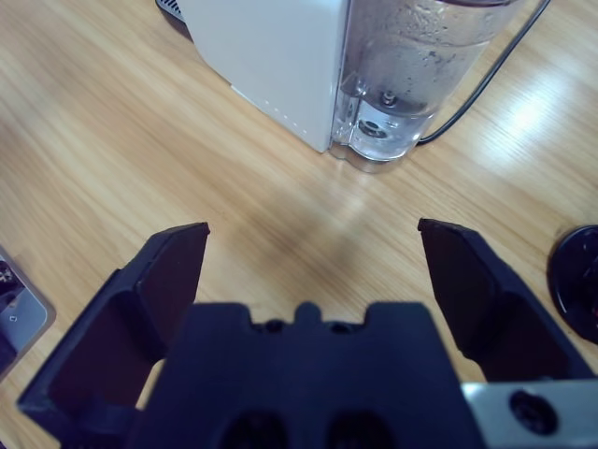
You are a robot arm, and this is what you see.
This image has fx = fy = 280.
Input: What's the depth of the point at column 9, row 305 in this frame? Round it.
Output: 23 centimeters or so.
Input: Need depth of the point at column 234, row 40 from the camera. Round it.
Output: Estimated at 22 centimeters.
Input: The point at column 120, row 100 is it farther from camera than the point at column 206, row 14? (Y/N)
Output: Y
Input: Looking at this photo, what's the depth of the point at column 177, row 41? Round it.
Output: I'd estimate 31 centimeters.
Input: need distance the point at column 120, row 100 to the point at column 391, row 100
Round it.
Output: 28 centimeters or so.
